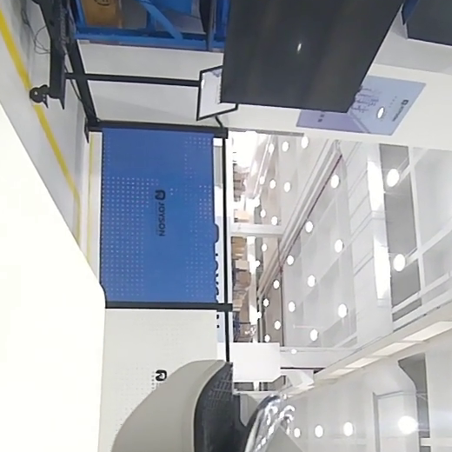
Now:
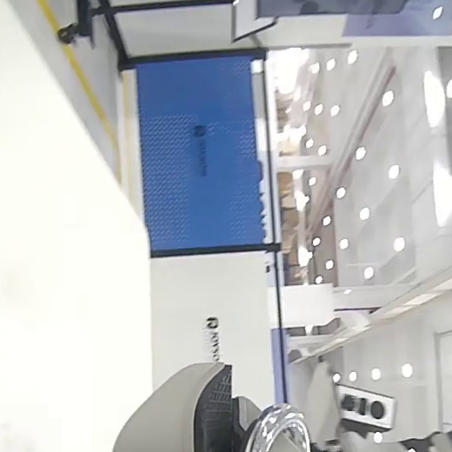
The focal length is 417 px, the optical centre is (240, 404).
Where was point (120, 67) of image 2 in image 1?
[87, 128]
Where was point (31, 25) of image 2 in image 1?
[3, 83]
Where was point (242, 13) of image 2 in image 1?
[206, 96]
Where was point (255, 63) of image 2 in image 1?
[217, 139]
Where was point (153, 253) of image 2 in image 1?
[108, 304]
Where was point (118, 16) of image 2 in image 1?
[90, 83]
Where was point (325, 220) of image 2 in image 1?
[274, 283]
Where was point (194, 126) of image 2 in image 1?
[155, 190]
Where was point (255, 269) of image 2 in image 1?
[207, 326]
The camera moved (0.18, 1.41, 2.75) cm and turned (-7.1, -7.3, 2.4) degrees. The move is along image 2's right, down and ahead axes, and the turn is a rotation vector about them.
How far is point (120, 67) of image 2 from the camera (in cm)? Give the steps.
Same point in image 1: (87, 128)
Lens distortion: too large to triangulate
Depth ≈ 305.1 cm
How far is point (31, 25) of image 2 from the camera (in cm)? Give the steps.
Same point in image 1: (3, 83)
Lens distortion: too large to triangulate
Depth ≈ 165.9 cm
